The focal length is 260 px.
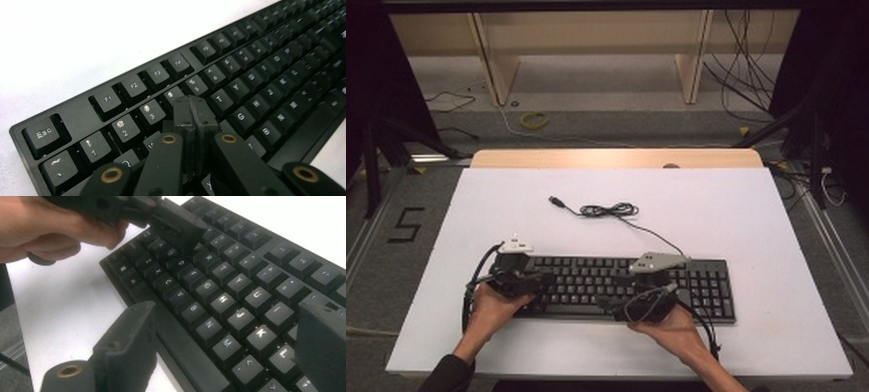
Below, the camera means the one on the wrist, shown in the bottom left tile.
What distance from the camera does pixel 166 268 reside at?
227 mm

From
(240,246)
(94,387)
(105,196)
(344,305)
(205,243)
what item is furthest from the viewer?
(205,243)

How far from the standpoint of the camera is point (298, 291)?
157mm

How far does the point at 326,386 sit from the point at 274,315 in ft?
0.267

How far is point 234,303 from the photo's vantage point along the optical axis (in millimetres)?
171

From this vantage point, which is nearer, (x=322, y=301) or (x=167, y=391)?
(x=322, y=301)

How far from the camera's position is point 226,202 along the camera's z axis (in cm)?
29.1

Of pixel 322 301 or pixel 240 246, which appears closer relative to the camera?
pixel 322 301

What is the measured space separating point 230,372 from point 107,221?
0.408 feet

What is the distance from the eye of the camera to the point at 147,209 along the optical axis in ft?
0.619

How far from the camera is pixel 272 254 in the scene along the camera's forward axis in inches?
7.32

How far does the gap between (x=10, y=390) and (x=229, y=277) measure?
3.971ft

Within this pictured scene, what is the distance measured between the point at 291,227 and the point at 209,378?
0.162 meters

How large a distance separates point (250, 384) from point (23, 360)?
1.265 metres

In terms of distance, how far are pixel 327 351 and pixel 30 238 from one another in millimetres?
211

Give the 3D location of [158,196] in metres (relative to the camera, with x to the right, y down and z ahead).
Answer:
(-0.011, -0.075, 0.205)

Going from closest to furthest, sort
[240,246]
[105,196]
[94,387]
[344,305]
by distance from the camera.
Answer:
[94,387] → [344,305] → [105,196] → [240,246]

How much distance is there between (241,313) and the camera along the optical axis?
0.164m

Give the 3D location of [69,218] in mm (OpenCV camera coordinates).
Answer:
(-71, -52, 190)

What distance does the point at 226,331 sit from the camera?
0.536 ft

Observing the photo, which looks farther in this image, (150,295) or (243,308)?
(150,295)

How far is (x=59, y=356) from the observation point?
22.8 cm

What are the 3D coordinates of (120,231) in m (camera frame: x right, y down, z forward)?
(-0.040, -0.048, 0.209)
